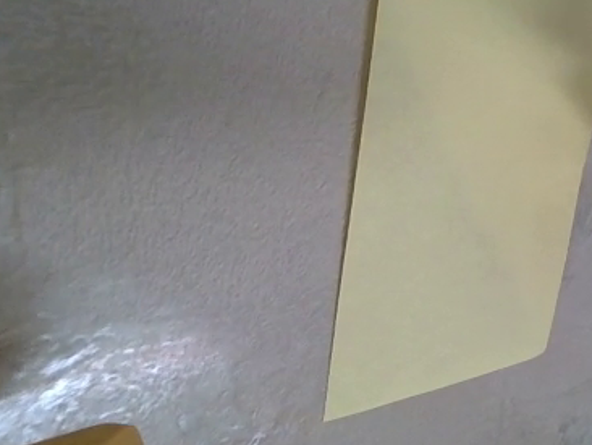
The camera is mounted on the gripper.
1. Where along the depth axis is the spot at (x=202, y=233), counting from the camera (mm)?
124mm
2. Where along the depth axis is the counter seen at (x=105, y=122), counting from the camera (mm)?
107mm
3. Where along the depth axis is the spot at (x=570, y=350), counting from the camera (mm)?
250mm
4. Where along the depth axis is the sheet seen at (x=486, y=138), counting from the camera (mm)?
174mm
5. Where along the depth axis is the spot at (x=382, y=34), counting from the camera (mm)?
139mm
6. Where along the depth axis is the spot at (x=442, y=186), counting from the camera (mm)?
167mm
